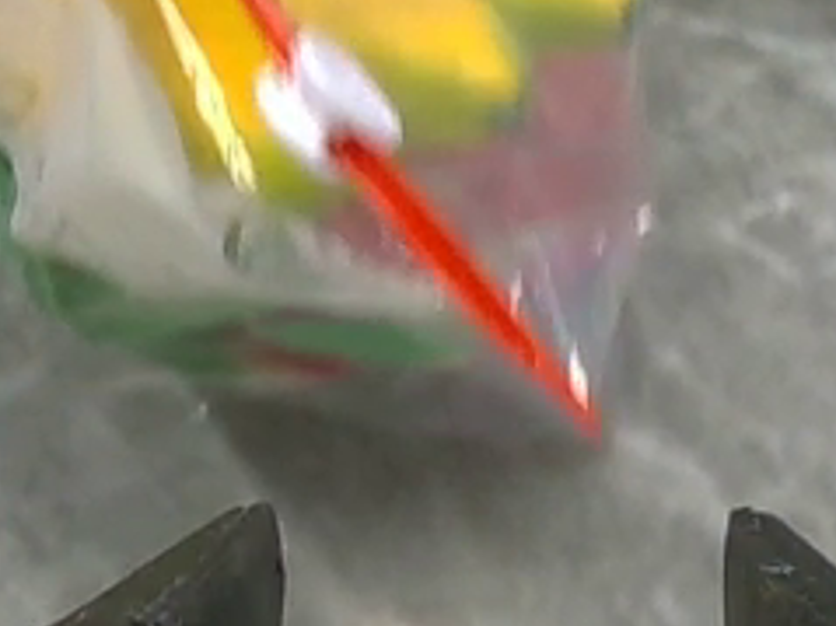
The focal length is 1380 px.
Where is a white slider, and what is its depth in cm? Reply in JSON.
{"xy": [327, 99], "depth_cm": 20.5}
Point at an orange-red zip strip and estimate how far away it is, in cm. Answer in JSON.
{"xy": [365, 162], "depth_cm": 20.8}
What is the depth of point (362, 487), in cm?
34.9
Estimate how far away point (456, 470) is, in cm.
35.3
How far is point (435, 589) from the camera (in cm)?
34.1
